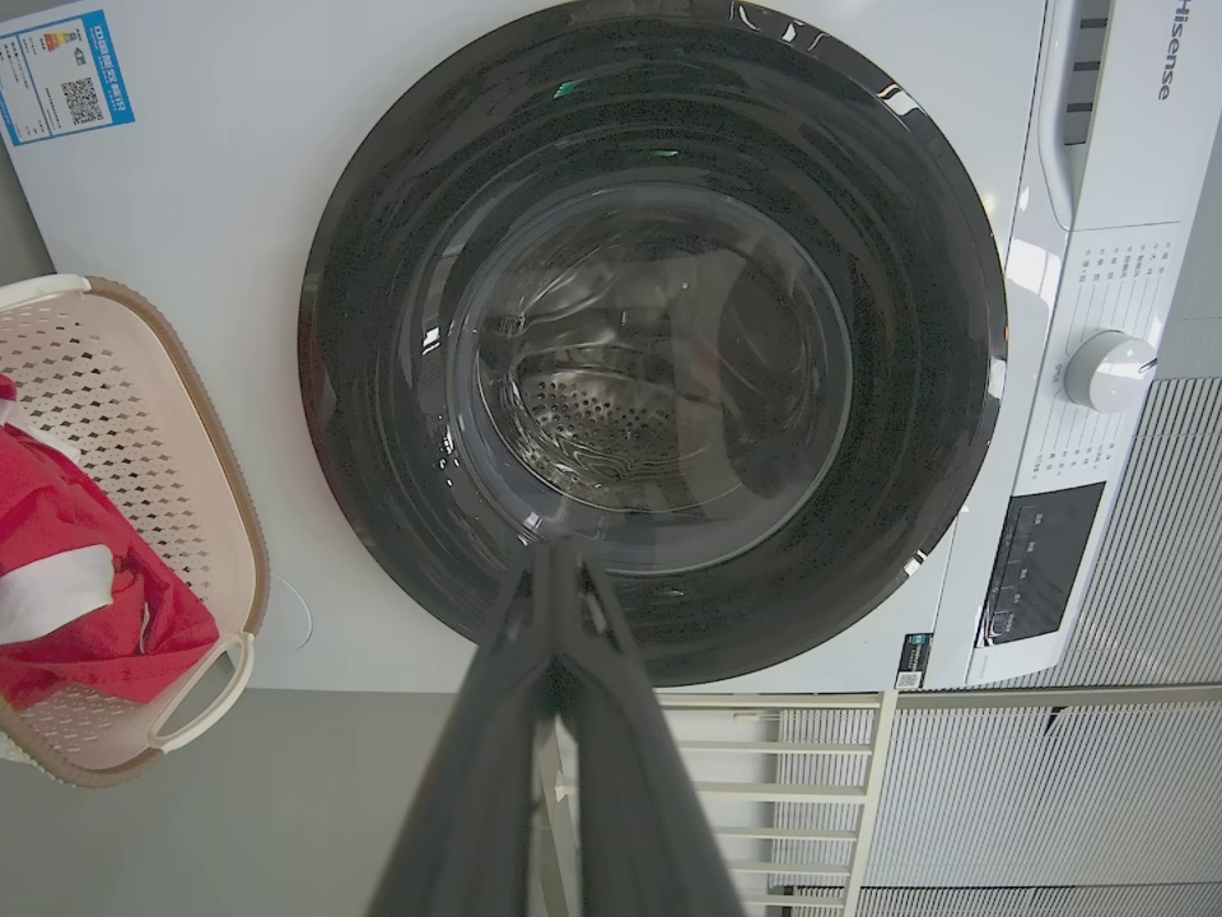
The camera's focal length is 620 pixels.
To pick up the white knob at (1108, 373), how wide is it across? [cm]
Approximately 5.0 cm.
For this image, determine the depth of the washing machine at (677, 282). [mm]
About 416 mm from the camera.
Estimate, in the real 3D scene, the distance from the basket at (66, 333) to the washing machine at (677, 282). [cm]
I'd say 39.6 cm.
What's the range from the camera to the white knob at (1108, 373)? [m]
Somewhere near 0.381 m.
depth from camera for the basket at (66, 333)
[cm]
I'd say 38.7 cm.
